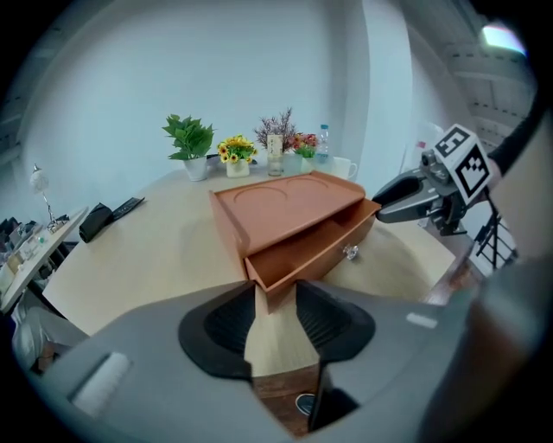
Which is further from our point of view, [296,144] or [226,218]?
[296,144]

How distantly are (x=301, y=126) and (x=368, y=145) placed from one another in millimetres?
515

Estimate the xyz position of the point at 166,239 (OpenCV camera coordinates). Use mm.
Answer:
(-219, 38, 212)

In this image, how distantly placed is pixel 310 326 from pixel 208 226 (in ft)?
0.814

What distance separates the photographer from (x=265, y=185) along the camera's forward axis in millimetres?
230

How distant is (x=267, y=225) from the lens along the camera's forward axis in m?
0.128

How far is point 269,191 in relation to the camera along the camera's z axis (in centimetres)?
17.5

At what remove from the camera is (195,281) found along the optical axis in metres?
0.151

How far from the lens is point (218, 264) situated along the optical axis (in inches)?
6.98

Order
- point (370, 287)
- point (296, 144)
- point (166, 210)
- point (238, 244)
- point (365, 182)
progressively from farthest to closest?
point (365, 182), point (296, 144), point (166, 210), point (370, 287), point (238, 244)

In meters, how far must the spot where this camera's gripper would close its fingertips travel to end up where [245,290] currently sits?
0.039

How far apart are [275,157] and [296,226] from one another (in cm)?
44.9

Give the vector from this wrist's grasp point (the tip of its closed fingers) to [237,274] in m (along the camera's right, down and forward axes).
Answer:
(-0.061, 0.021, 0.055)

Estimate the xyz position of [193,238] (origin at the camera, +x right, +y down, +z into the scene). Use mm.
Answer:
(-157, 34, 220)

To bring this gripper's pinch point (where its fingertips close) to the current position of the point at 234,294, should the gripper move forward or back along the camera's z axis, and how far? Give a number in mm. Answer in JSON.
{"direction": "back", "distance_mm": 37}

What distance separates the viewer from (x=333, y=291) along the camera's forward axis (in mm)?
72

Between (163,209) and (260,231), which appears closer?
(260,231)

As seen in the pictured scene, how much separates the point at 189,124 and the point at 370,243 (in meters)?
0.695

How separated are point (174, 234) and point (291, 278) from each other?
250 millimetres

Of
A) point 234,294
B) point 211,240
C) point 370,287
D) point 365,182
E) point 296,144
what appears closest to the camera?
point 234,294

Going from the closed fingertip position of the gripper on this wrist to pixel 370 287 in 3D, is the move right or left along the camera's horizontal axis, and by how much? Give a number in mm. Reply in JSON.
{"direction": "right", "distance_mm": 122}

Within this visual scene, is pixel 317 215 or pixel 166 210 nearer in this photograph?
pixel 317 215

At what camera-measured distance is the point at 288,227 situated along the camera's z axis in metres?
0.126

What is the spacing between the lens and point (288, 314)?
0.394ft

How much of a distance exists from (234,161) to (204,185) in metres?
0.147

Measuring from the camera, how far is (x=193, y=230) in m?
0.238

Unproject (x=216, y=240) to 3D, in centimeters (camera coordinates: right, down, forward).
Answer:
(-10.7, 3.7, 21.8)
